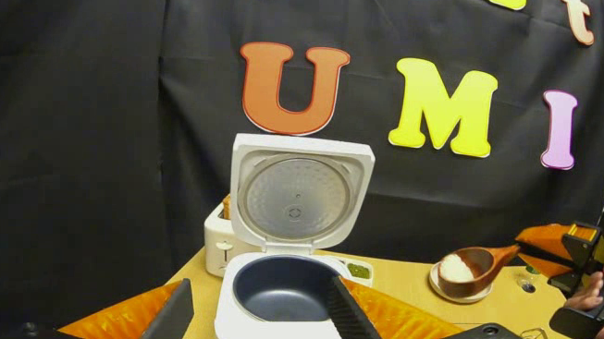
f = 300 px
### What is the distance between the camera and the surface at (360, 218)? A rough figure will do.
85 cm

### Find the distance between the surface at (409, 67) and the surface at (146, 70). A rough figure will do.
74 cm

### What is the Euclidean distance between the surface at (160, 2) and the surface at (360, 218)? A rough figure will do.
95 cm

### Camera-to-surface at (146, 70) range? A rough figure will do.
70 cm

